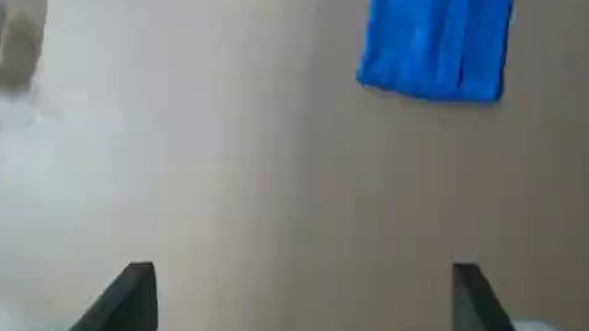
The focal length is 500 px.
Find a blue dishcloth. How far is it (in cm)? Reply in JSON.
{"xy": [438, 25], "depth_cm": 60.2}
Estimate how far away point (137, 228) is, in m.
0.643
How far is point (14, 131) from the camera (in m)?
0.635
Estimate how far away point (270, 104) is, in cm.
62.3
